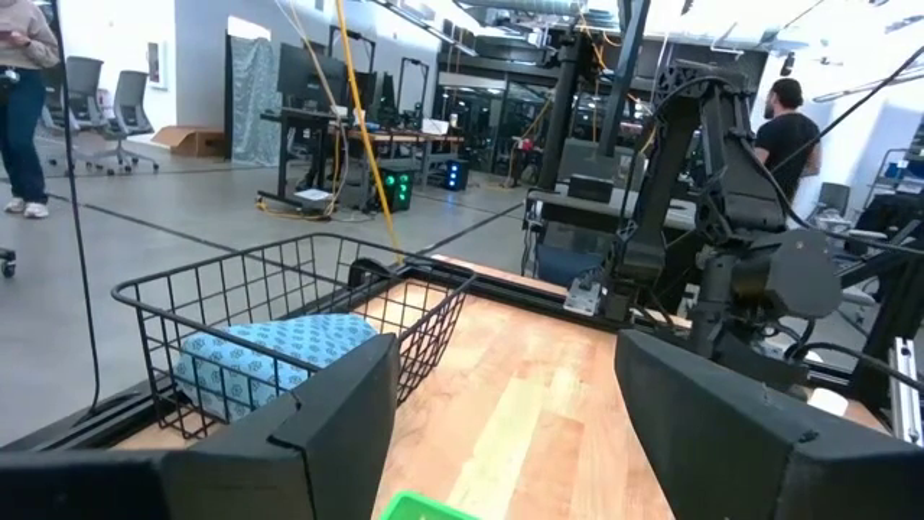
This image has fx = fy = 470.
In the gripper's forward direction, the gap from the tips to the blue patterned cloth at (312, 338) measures 28.7 cm.
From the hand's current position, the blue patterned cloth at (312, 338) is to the left.
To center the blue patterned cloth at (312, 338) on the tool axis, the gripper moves 15.3 cm to the left and 15.7 cm down.
